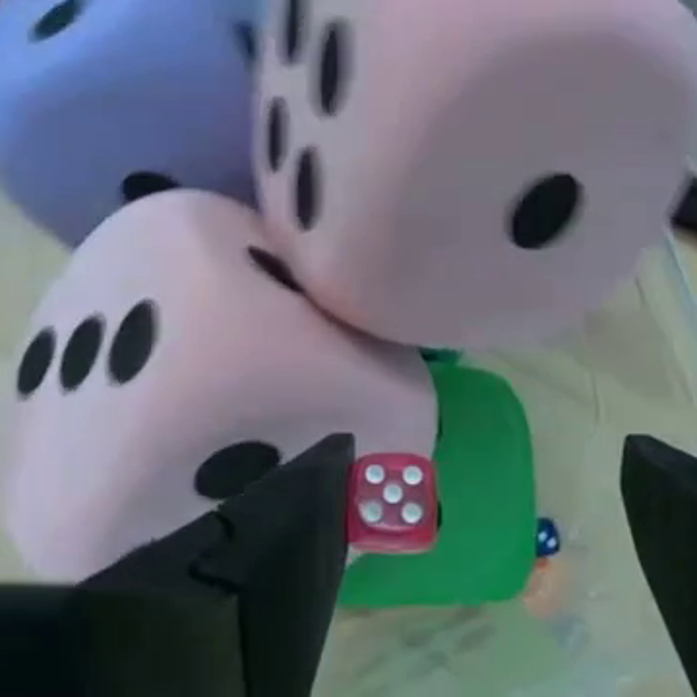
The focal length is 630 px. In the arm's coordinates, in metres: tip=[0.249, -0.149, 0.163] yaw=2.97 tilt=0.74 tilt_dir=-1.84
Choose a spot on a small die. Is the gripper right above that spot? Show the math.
Small die: pixel (393, 514)
Where the gripper would land: (420, 544)
Gap right in the image ≈ -0.018 m
Gap up in the image ≈ -0.010 m (as if seen from straight overhead; perspective puts the point's pixel above the landing spot)
Image right, in the arm's axes = (cos(yaw), sin(yaw)) = (cos(2.97), sin(2.97)) = (-0.985, 0.171)
Image up, in the arm's axes = (-sin(yaw), cos(yaw)) = (-0.171, -0.985)
Move = gap right × image right + gap up × image up = -0.018 × (-0.985, 0.171) + (-0.010) × (-0.171, -0.985) = (0.019, 0.007) m
New position = tip + move = (0.249, -0.149) + (0.019, 0.007) = (0.268, -0.142) m
Distance to move = √(0.019² + 0.007²) = 0.02025 m
Lined up (within 0.02 m)? 0.02025 ≥ 0.02, so no
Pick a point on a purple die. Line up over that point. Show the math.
Purple die: pixel (105, 84)
Where the gripper would land: (420, 544)
Gap right in the image ≈ -0.090 m
Gap up in the image ≈ 0.095 m
Image right, in the arm's axes = (cos(yaw), sin(yaw)) = (cos(2.97), sin(2.97)) = (-0.985, 0.171)
Image up, in the arm's axes = (-sin(yaw), cos(yaw)) = (-0.171, -0.985)
Move = gap right × image right + gap up × image up = -0.090 × (-0.985, 0.171) + 0.095 × (-0.171, -0.985) = (0.072, -0.109) m
New position = tip + move = (0.249, -0.149) + (0.072, -0.109) = (0.321, -0.258) m
Distance to move = √(0.072² + (-0.109)²) = 0.131 m
Already lined up (within 0.02 m)? 0.131 ≥ 0.02, so no
